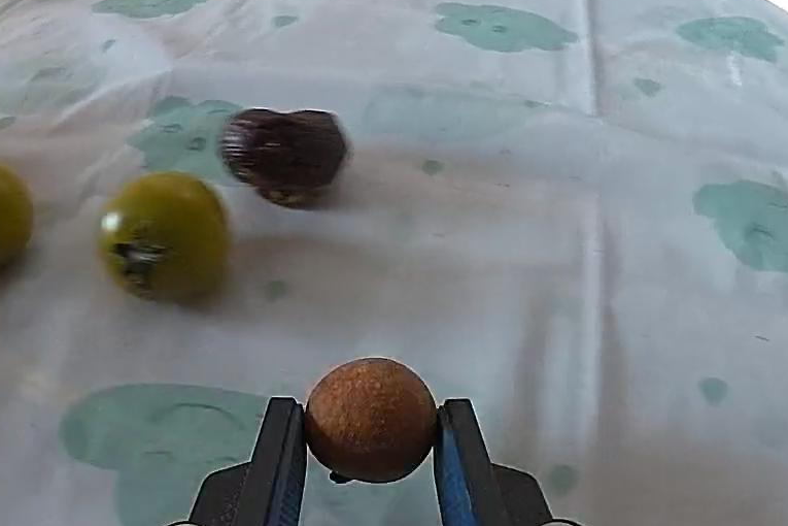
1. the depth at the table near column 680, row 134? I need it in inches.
8.4
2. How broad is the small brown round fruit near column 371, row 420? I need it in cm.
2.3
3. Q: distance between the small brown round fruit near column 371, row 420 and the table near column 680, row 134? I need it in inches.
6.9
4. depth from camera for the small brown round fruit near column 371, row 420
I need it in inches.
4.0
